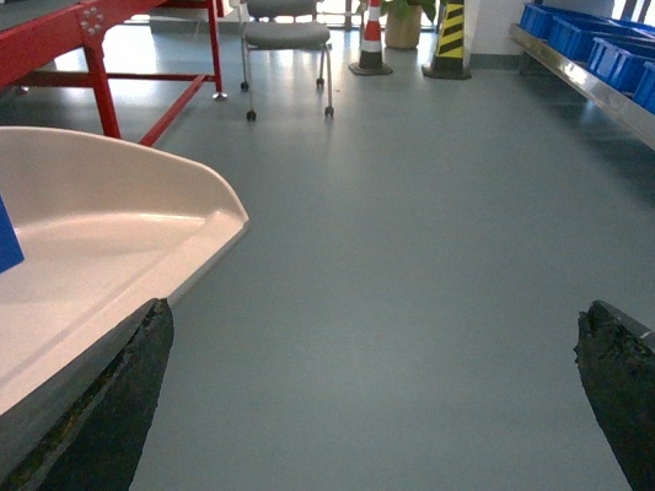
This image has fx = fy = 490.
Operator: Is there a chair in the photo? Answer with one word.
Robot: Yes
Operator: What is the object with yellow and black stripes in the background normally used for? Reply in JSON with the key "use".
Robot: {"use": "warning people of a hazard or marking off an area"}
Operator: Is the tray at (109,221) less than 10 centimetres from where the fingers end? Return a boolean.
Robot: False
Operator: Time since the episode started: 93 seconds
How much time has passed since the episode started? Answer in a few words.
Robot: 93 seconds
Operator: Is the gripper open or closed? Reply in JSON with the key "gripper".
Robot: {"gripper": "open"}
